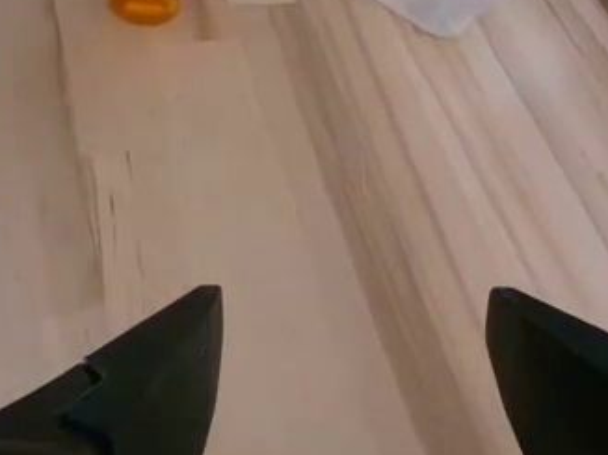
<question>How much depth separates the point at (x=157, y=376) from the point at (x=125, y=38), in mm? A rough figure will do. Digits only.</question>
<answer>240</answer>
<question>Which sits further from the lens, the point at (x=264, y=45) or the point at (x=142, y=283)?</question>
<answer>point at (x=264, y=45)</answer>
<question>distance the point at (x=125, y=38) and the point at (x=454, y=151)
In mm, please. A rough figure will do. Digits only.</question>
<answer>186</answer>
<question>Tell me how far into the scene the point at (x=253, y=221) sits, measured from the camera. In mm, please. A rough figure will do. Digits only.</question>
<answer>279</answer>
<question>Find the distance between the point at (x=454, y=151) and the camera. In mm, please. A rough figure will do. Digits only.</question>
<answer>329</answer>
<question>depth of the point at (x=315, y=320)
In mm, please. A rough figure will do. Digits only.</question>
<answer>264</answer>
<question>Report the point-to-point distance between the point at (x=157, y=376) and the point at (x=315, y=320). In mm, please. A rough figure will do. Digits only.</question>
<answer>195</answer>
